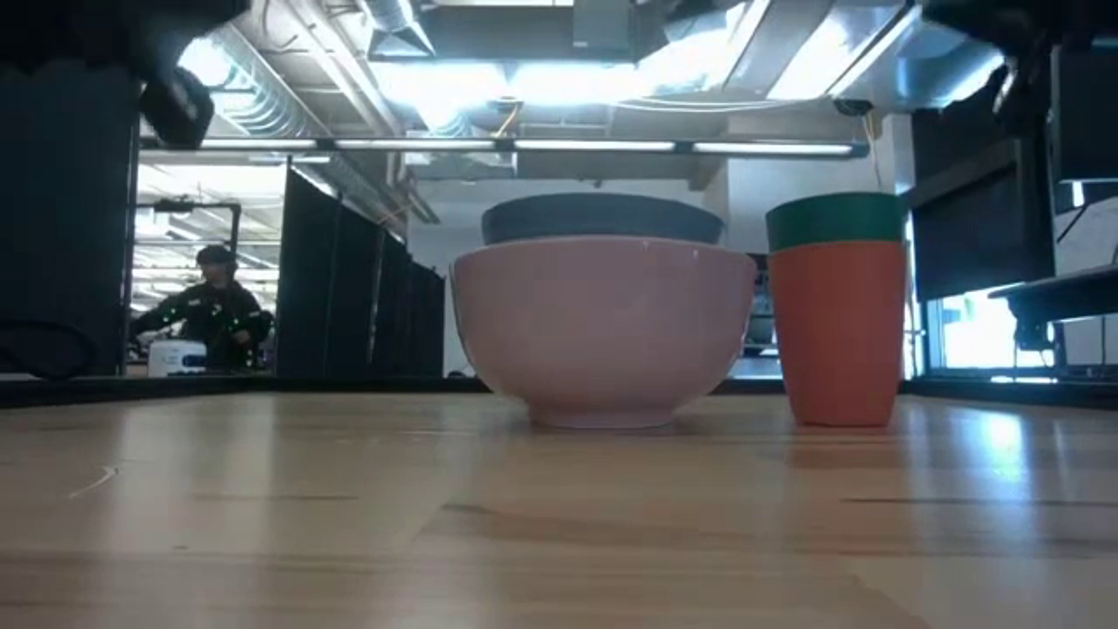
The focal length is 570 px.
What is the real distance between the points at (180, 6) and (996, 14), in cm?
55.8
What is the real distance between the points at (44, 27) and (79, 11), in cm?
2.2
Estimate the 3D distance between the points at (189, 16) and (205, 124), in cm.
9.4
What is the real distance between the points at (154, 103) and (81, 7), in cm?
6.6
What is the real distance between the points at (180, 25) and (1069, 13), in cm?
59.3
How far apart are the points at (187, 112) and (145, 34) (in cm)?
7.3
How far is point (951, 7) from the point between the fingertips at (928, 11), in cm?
1.6
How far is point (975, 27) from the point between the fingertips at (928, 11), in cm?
3.4
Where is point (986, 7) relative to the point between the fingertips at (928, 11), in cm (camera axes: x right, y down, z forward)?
2.5, 1.0, -2.4
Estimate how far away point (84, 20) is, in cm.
35.6
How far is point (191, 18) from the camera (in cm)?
35.9
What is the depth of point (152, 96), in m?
0.403
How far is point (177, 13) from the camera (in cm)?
34.8
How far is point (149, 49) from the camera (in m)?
0.358
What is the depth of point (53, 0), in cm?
32.9
